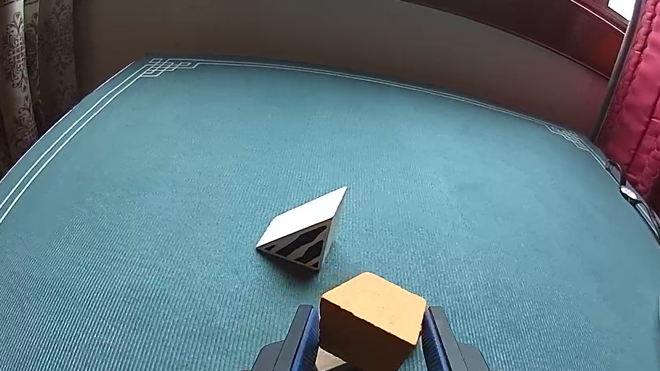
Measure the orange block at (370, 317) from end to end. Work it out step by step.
Real span ≈ 3.3 cm
Endpoints: (348, 363), (388, 281)
Span in pixels = √((388 − 348)² + (363 − 281)²) = 91 px
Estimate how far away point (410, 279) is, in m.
0.207
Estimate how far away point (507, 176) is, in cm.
33.4
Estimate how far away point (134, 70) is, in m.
0.359
